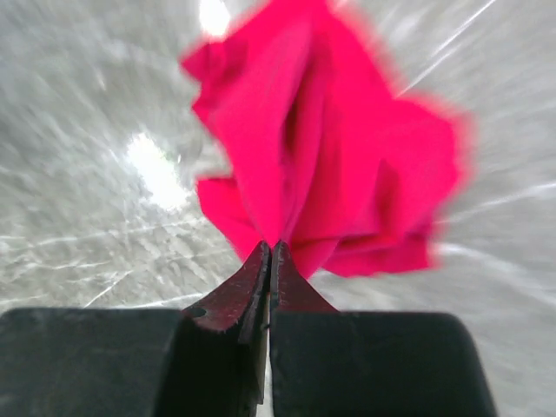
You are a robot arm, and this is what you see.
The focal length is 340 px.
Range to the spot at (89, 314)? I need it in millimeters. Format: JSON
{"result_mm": 34}
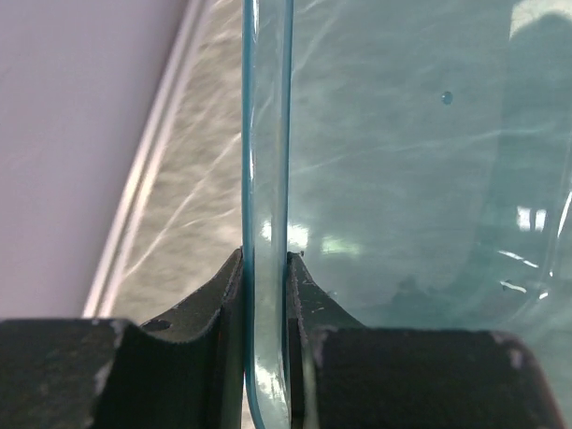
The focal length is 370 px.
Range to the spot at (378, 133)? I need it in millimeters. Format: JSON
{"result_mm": 310}
